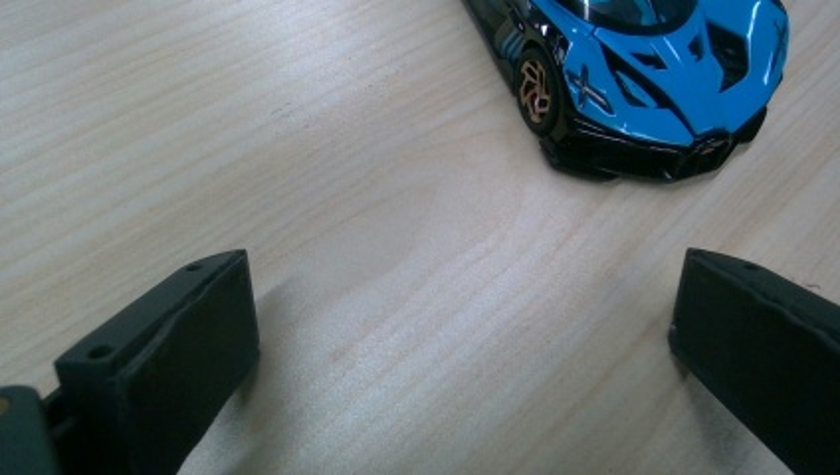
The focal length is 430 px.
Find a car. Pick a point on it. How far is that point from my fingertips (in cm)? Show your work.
Where the fingertips would meet: at (456, 266), depth ≈ 11.4 cm
Car: at (642, 78), depth ≈ 11.2 cm
Forward = object depth - fingertip depth = 11.2 - 11.4 = -0.2 cm
Right of the fingertips ≈ 4.9 cm
Down from the fingertips ≈ -4.9 cm
Total distance = sqrt(forward^2 + right^2 + down^2) = sqrt((-0.2)^2 + 4.9^2 + (-4.9)^2) = 6.9 cm
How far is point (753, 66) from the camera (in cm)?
11.4
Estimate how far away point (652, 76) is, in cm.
11.2
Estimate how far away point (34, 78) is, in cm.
13.4
